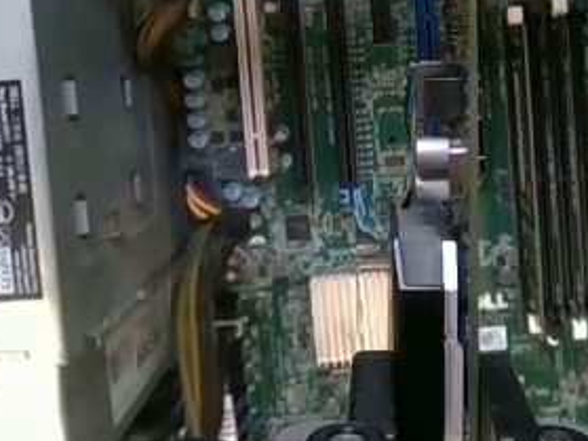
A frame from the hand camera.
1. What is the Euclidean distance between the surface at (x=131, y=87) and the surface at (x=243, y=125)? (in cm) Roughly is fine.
6 centimetres.
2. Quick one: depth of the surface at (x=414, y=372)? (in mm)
151 millimetres.
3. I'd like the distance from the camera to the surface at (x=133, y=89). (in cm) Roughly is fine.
34 centimetres.
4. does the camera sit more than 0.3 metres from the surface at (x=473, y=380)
No.
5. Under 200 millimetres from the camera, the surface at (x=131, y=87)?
No.
